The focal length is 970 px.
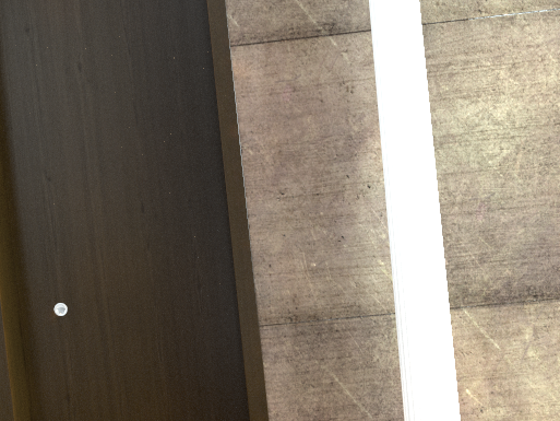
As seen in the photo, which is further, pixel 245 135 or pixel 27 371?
pixel 27 371

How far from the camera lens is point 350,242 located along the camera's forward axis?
11.5 ft

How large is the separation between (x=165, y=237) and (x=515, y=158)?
131cm

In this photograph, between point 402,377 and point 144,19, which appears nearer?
point 402,377

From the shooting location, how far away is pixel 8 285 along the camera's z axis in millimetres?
3575

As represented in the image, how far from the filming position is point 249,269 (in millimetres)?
3478

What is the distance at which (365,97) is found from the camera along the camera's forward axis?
3463 millimetres

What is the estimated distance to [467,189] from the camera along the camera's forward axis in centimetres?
350

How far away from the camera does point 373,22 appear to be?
126 inches

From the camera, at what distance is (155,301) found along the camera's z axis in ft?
12.2

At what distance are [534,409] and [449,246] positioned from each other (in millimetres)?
655

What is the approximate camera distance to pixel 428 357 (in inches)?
127

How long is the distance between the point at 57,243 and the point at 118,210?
10.7 inches

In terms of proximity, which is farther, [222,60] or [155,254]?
[155,254]

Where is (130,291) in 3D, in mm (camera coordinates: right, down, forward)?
(-577, 313, 3704)

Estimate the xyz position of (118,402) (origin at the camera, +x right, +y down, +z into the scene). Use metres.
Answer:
(-0.63, 0.75, 3.73)

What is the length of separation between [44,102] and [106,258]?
647 mm

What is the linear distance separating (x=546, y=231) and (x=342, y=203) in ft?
2.35

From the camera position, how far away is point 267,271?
3487 mm

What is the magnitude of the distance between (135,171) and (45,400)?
97 cm

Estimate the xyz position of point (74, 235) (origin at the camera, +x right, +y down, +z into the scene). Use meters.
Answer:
(-0.79, 0.10, 3.68)
